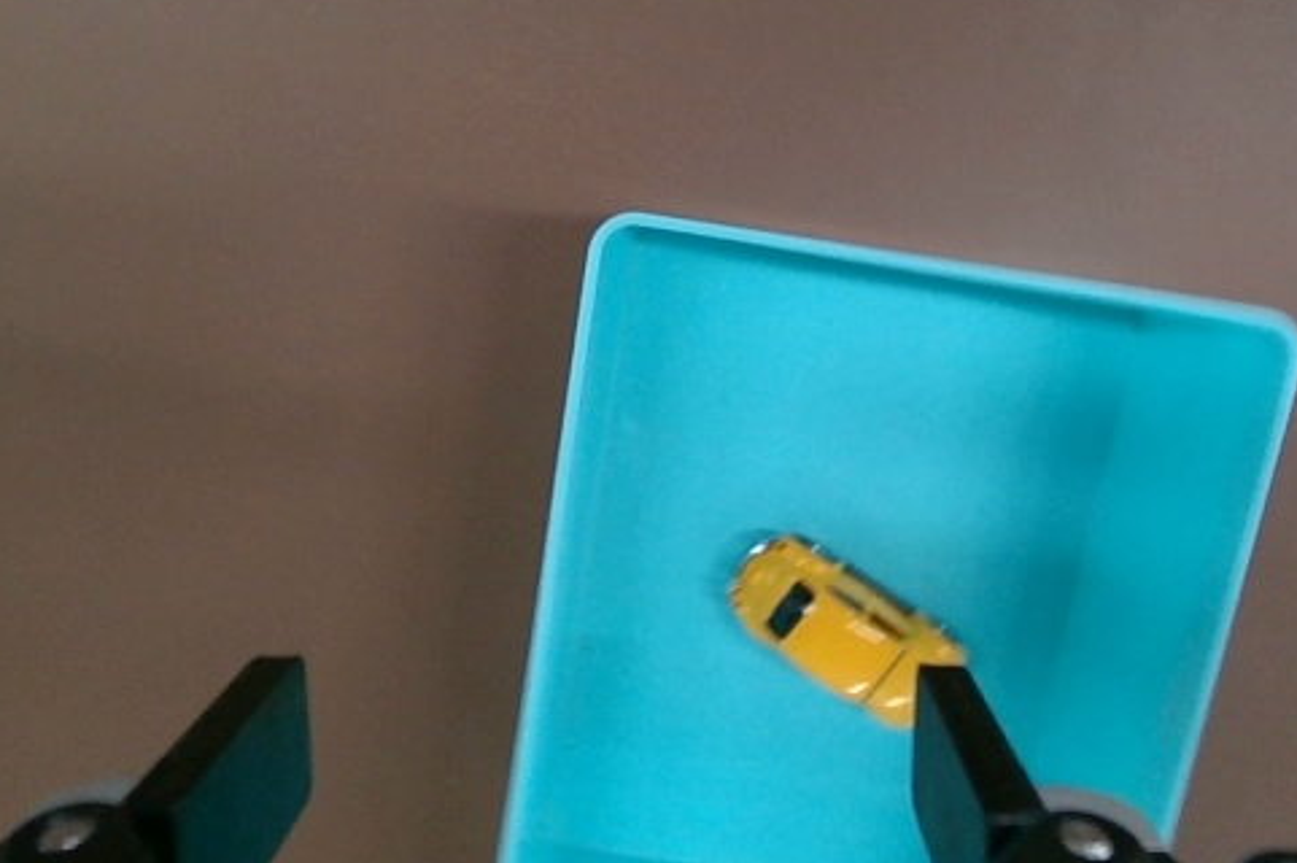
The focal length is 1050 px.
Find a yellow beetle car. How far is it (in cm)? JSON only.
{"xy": [858, 640], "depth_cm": 42.7}
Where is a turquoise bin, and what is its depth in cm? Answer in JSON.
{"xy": [1034, 451], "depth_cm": 45.1}
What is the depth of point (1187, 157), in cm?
42.9
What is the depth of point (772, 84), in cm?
42.4
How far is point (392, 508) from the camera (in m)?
0.457
